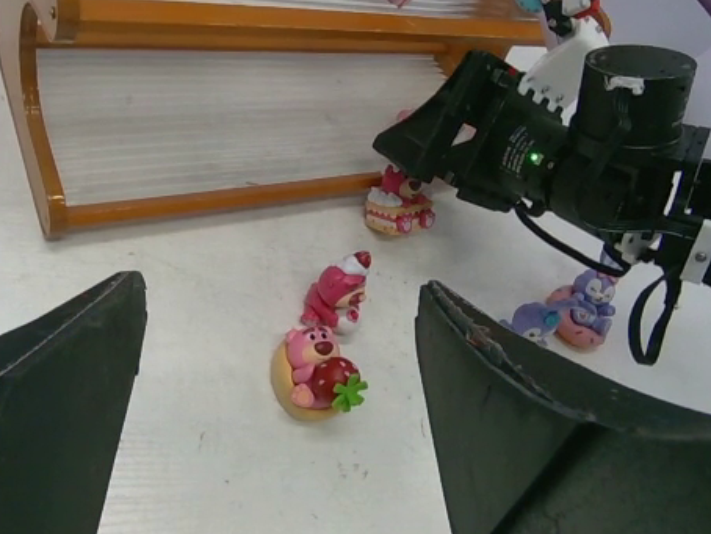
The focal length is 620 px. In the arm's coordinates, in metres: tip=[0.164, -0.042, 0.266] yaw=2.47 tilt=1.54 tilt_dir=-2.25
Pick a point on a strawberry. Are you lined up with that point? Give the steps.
Strawberry: pixel (335, 381)
Spot straight below the gripper: (106, 506)
Error right in the picture: about 0.118 m
Error up in the picture: about 0.076 m
Picture right, in the arm's axes = (cos(yaw), sin(yaw)) = (cos(2.47), sin(2.47)) = (-0.783, 0.622)
Picture up, in the arm's axes = (-sin(yaw), cos(yaw)) = (-0.622, -0.783)
Move = error right * picture right + error up * picture up = 0.118 * (-0.783, 0.622) + 0.076 * (-0.622, -0.783) = (-0.140, 0.014) m
Target = tip + move = (0.164, -0.042) + (-0.140, 0.014) = (0.024, -0.028) m
Distance to move = sqrt((-0.140)^2 + 0.014^2) = 0.141 m
Lined up (within 0.02 m)? 0.141 >= 0.02, so no
